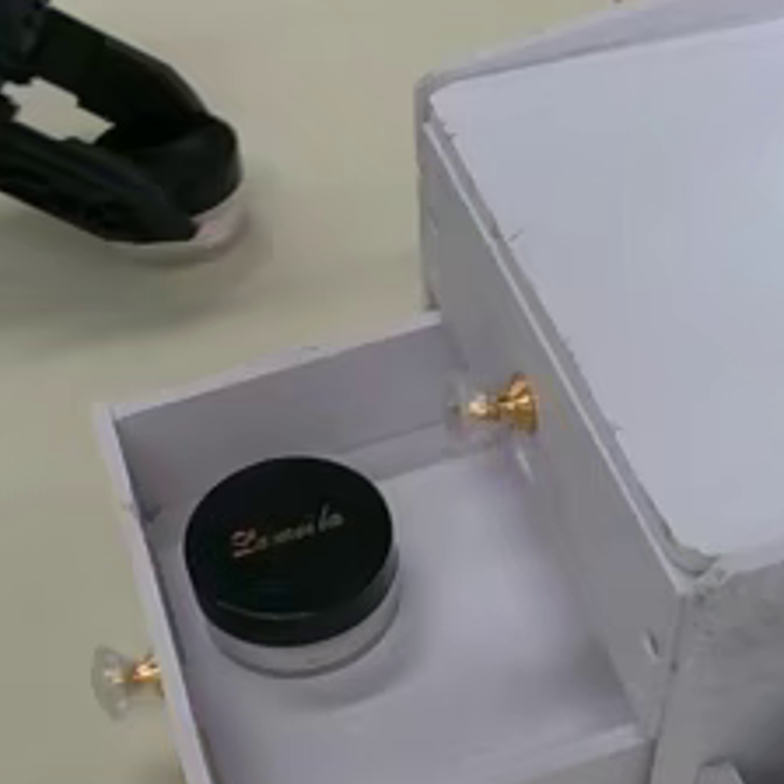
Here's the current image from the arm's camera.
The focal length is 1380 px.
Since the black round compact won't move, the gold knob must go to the left in the image to meet it.
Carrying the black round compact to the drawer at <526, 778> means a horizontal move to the right in the frame.
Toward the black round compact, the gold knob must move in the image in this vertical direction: down.
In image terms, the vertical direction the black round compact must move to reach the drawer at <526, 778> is down.
